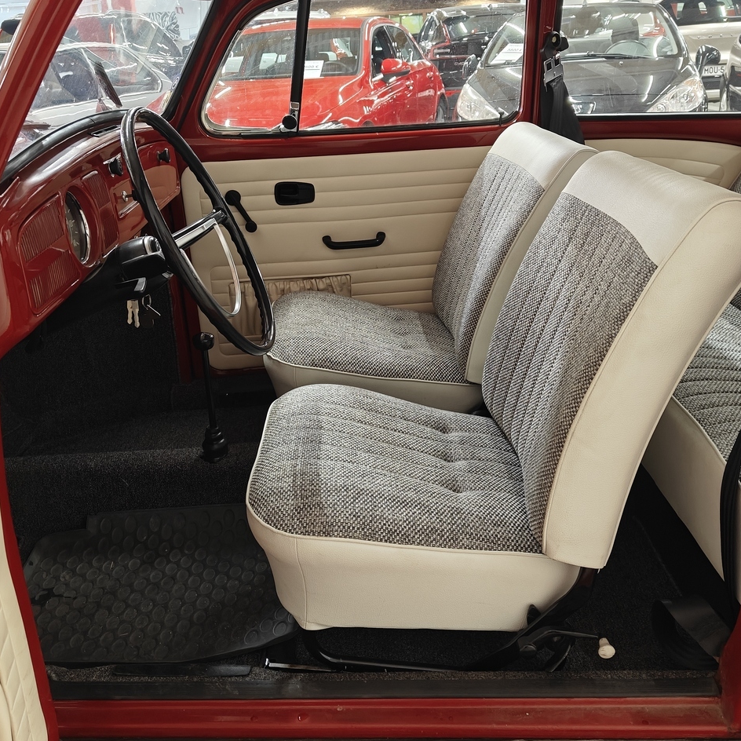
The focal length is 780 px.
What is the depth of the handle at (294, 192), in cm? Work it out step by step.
Opposite edges: (273, 193), (315, 193)
True size ≈ 10.8 cm
Size in pixels = 315 − 273 = 42 px
Depth = focal length × true size / size in pixels = 780 × 10.8 / 42 = 200.6 cm
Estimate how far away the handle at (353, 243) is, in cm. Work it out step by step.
Opposite edges: (322, 242), (385, 238)
True size ≈ 16.6 cm
Size in pixels = √((385 − 322)² + (242 − 238)²) = 63 px
Depth = focal length × true size / size in pixels = 780 × 16.6 / 63 = 205.5 cm
